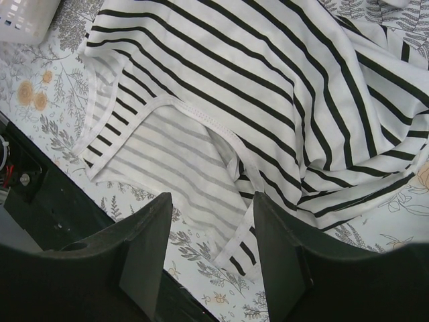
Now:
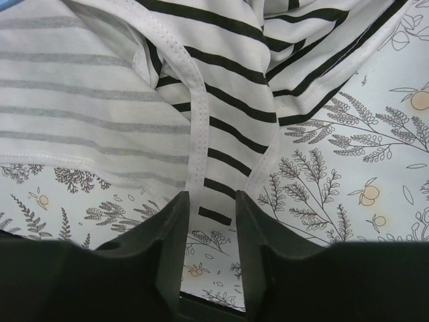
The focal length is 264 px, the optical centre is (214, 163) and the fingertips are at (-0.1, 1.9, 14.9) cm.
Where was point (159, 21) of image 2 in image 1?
[249, 154]
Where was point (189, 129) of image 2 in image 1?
[245, 212]
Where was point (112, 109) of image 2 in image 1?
[207, 186]
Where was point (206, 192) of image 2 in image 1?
[239, 249]
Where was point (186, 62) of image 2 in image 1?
[257, 177]
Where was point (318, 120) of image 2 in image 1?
[328, 235]
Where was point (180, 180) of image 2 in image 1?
[228, 237]
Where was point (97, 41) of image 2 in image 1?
[214, 151]
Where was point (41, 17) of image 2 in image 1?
[192, 130]
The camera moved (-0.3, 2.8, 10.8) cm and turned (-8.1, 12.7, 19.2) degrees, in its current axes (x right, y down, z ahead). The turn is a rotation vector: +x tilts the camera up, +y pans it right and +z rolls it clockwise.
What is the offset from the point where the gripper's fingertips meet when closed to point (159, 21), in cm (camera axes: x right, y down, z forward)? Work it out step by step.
Same point in image 1: (249, 154)
Lens distortion: small
Corrected for the turn = (249, 154) rotated by (8.1, -12.7, -19.2) degrees = (180, 115)
Parallax in y = 115 - 21 = 94 px
Pixels from centre = 115 - 163 = -48 px
Depth = (focal length * move down - pixels from centre * move ahead) / parallax = (264 * 2.8 - (-48) * 10.8) / 94 = (739.2 - (-518.4)) / 94 = 1257.6 / 94 = 13.4 cm
Right of the camera = (x - centre x) * depth / focal length = (159 - 214) * 13.4 / 264 = -2.8 cm
Down from the camera = (y - centre y) * depth / focal length = (21 - 163) * 13.4 / 264 = -7.2 cm
From the fingertips = (right, down, depth) - fingertips = (-2.8, -7.2, 13.4) - (-0.1, 1.9, 14.9) = (-2.7, -9.1, -1.5) cm
Would closing now pinch that exact spot? no
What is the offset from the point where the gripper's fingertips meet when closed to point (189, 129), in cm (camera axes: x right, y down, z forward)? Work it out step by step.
Same point in image 1: (245, 212)
Lens distortion: small
Corrected for the turn = (245, 212) rotated by (8.1, -12.7, -19.2) degrees = (195, 172)
Parallax in y = 172 - 129 = 43 px
Pixels from centre = 172 - 163 = 9 px
Depth = (focal length * move down - pixels from centre * move ahead) / parallax = (264 * 2.8 - 9 * 10.8) / 43 = (739.2 - 97.2) / 43 = 642 / 43 = 14.9 cm
Right of the camera = (x - centre x) * depth / focal length = (189 - 214) * 14.9 / 264 = -1.4 cm
Down from the camera = (y - centre y) * depth / focal length = (129 - 163) * 14.9 / 264 = -1.9 cm
From the fingertips = (right, down, depth) - fingertips = (-1.4, -1.9, 14.9) - (-0.1, 1.9, 14.9) = (-1.3, -3.8, 0.0) cm
Would closing now pinch that exact spot? no
